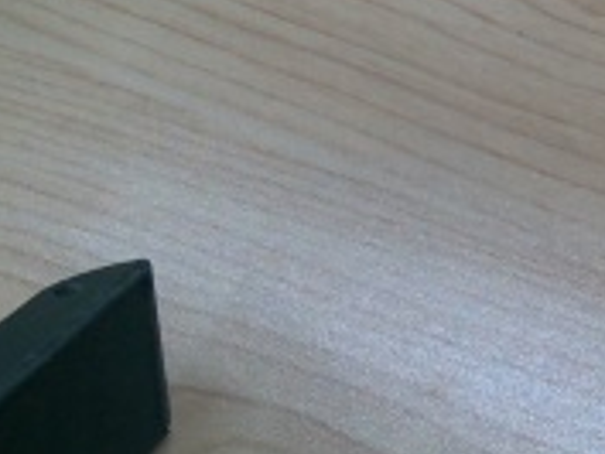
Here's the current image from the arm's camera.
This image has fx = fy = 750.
Looking at this photo, what's the depth of the spot at pixel (288,59)? Approx. 0.133 meters.
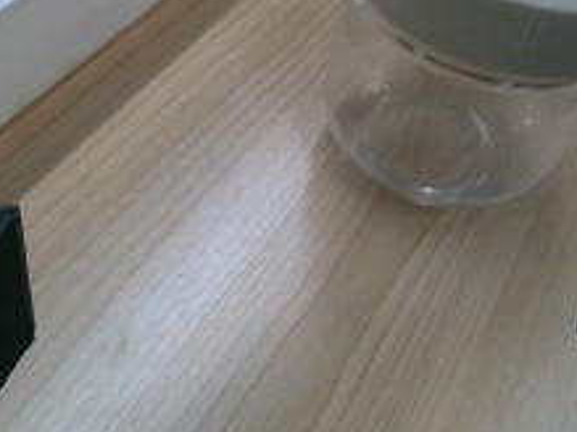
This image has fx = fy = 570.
Looking at this photo, what's the depth of the spot at pixel (507,48)? Approx. 0.129 meters.
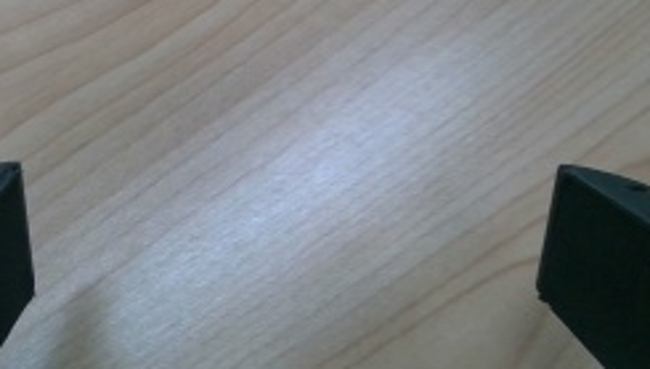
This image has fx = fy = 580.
Looking at this photo, what's the depth of the spot at pixel (245,264)? Approx. 0.124 meters.
